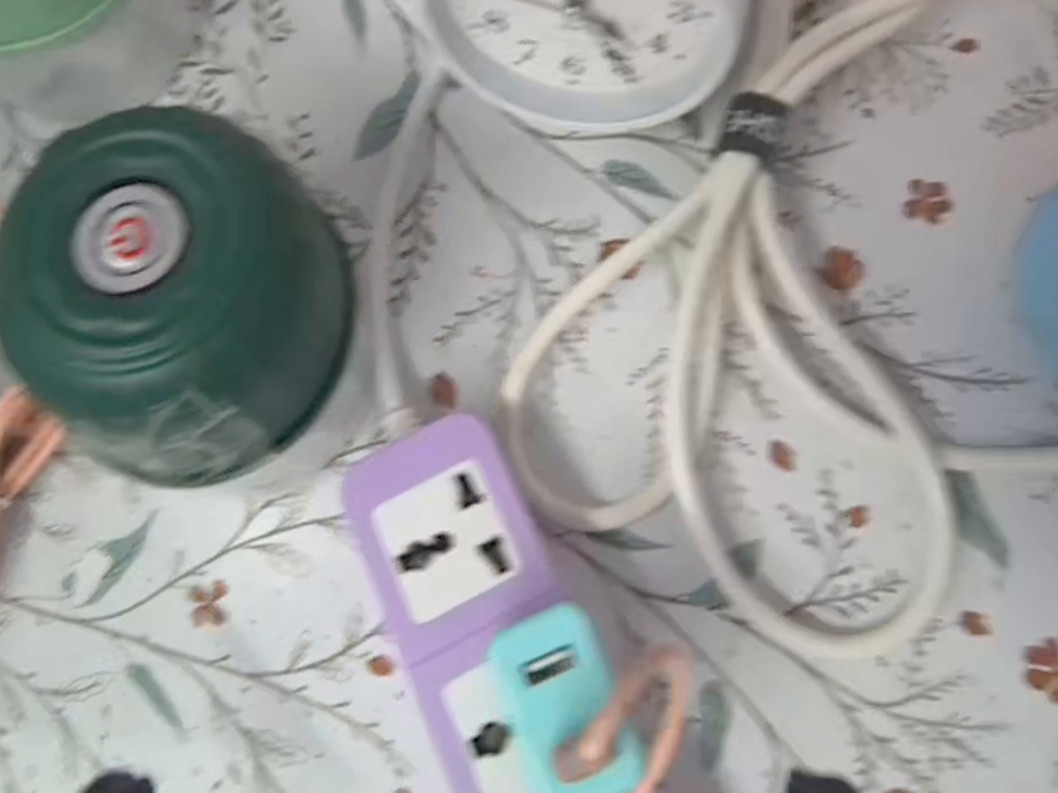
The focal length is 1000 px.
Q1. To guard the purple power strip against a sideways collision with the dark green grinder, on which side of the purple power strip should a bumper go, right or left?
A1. Left

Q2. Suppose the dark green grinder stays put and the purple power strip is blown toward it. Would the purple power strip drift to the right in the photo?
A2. No

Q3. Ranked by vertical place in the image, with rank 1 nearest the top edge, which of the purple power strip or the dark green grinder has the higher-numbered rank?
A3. The purple power strip

